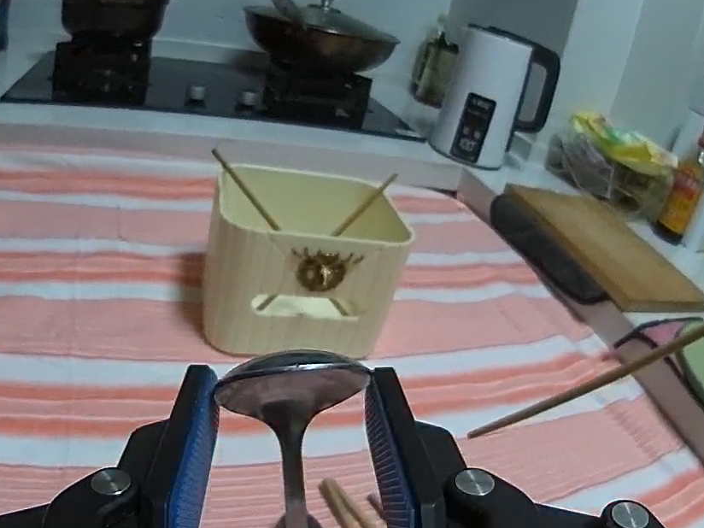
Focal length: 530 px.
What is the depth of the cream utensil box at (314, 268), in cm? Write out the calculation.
True span: about 15.9 cm
Edges: (207, 255), (398, 279)
Span in the image = sqrt((398 - 207)^2 + (279 - 255)^2) = 193 px
Distance from the camera = focal length * true span / span in the image = 530 * 15.9 / 193 = 43.7 cm
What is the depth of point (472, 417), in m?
0.429
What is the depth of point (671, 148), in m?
0.843
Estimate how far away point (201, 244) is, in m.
0.592
